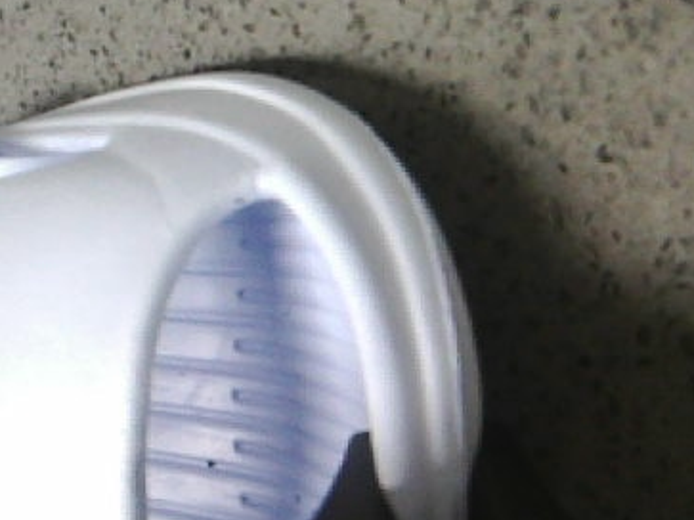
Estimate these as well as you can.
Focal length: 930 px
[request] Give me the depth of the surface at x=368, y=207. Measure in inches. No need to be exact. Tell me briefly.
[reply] I'd say 5 inches.
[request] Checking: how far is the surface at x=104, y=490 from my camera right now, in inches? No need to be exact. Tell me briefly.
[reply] Maybe 5 inches.
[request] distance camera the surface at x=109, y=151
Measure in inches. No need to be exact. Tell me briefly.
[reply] Close to 6 inches.
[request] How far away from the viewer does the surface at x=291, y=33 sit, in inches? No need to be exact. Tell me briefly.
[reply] I'd estimate 6 inches.
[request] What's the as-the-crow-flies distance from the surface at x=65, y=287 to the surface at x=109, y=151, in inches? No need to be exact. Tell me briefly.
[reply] Estimated: 1 inch.
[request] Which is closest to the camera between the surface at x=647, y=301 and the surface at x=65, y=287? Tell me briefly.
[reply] Should be the surface at x=647, y=301.
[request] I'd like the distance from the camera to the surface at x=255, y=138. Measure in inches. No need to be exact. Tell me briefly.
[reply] The depth is 5 inches.
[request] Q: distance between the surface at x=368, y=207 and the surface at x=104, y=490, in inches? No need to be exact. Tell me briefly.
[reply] Just about 2 inches.
